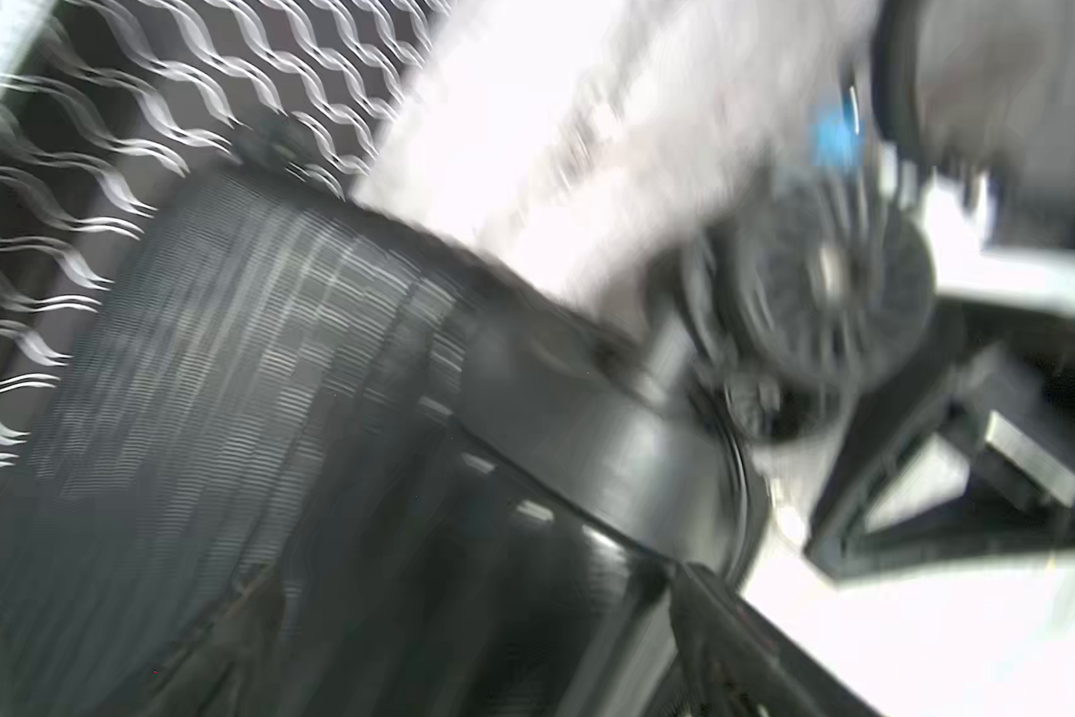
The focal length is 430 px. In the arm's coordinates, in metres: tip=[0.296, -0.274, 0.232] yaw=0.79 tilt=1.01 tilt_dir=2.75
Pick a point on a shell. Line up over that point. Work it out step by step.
Shell: pixel (270, 382)
Spot straight below the gripper: (667, 577)
Error right in the picture ≈ -0.127 m
Error up in the picture ≈ 0.080 m
Picture right, in the arm's axes = (cos(yaw), sin(yaw)) = (cos(0.79), sin(0.79)) = (0.704, 0.710)
Picture up, in the arm's axes = (-sin(yaw), cos(yaw)) = (-0.710, 0.704)
Move = error right × picture right + error up × picture up = -0.127 × (0.704, 0.710) + 0.080 × (-0.710, 0.704) = (-0.146, -0.034) m
Target = tip + move = (0.296, -0.274) + (-0.146, -0.034) = (0.150, -0.308) m
Distance to move = √((-0.146)² + (-0.034)²) = 0.150 m
Lined up before the move (within 0.02 m)? 0.150 ≥ 0.02, so no
